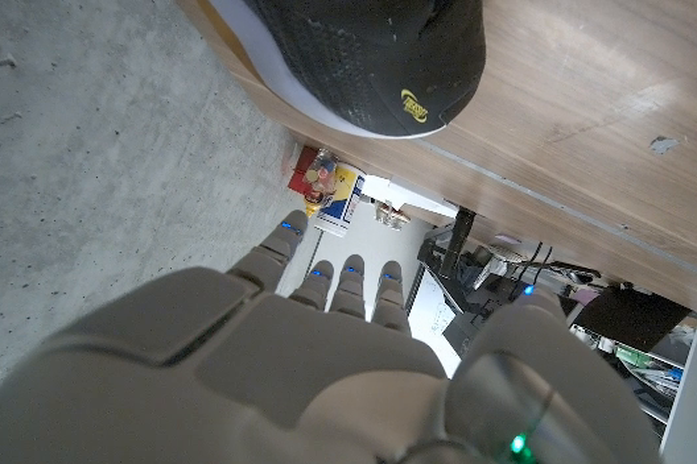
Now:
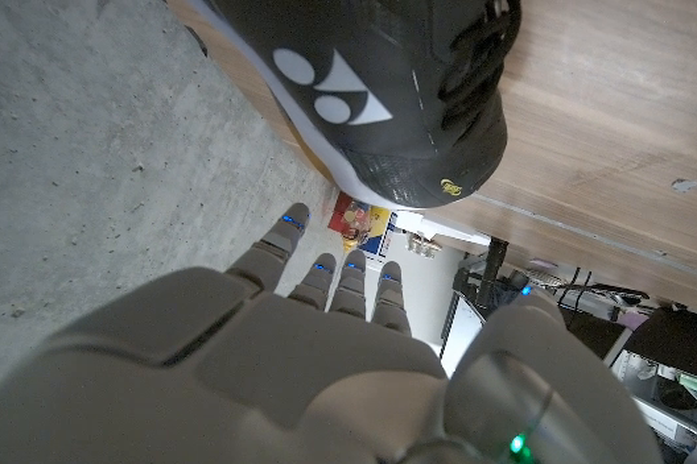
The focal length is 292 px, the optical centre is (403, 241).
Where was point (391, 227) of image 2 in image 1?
[357, 192]
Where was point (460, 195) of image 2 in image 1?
[425, 123]
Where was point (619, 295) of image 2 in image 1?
[574, 273]
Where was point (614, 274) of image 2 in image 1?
[573, 250]
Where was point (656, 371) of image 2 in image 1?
[597, 344]
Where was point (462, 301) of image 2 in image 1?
[427, 273]
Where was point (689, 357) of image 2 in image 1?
[629, 332]
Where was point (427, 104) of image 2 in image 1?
out of view
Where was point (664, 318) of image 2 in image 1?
[612, 296]
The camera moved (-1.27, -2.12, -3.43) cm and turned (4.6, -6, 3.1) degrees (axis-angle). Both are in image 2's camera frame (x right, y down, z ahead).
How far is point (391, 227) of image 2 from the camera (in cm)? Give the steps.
Same point in image 1: (357, 192)
Lens distortion: small
Without the rotation = (357, 192) rotated by (-4.6, 6, -3.1) degrees = (386, 218)
Parallax in y = 218 - 227 = -9 px, too small to triangulate
Depth ≈ 101.1 cm
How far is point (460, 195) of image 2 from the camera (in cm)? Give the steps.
Same point in image 1: (425, 123)
Lens distortion: small, but non-square pixels can throw off triangulation
Depth ≈ 21.2 cm
